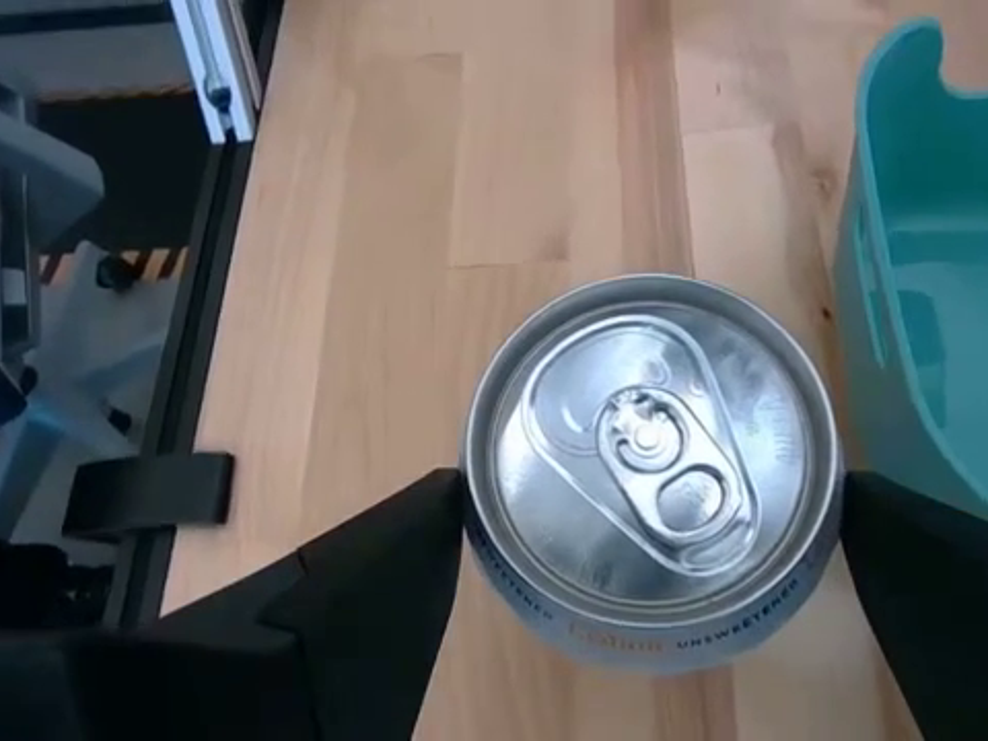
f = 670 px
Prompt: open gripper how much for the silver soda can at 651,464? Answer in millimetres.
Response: approx. 56 mm

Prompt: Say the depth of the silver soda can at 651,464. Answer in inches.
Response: approx. 4 in

